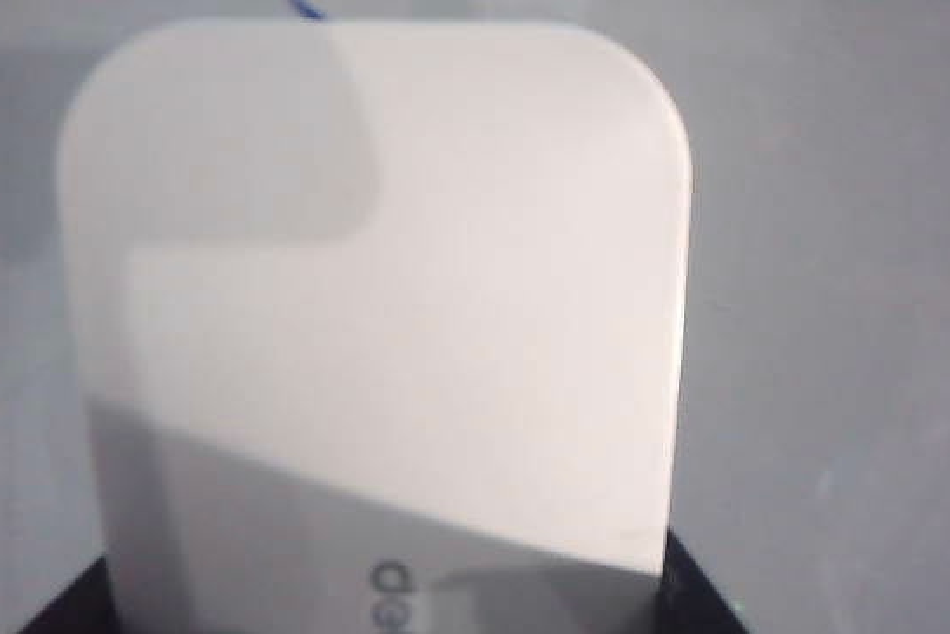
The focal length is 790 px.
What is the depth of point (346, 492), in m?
0.090
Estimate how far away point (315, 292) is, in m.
0.086
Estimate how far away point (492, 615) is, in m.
0.092
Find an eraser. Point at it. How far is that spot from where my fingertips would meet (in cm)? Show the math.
Where the fingertips would meet: at (403, 553), depth ≈ 9.6 cm
Eraser: at (382, 320), depth ≈ 8.7 cm
Ahead = object depth - fingertip depth = 8.7 - 9.6 = -0.9 cm
Right of the fingertips ≈ -0.1 cm
Down from the fingertips ≈ -2.9 cm
Total distance = sqrt(ahead^2 + right^2 + down^2) = sqrt((-0.9)^2 + (-0.1)^2 + (-2.9)^2) = 3.0 cm
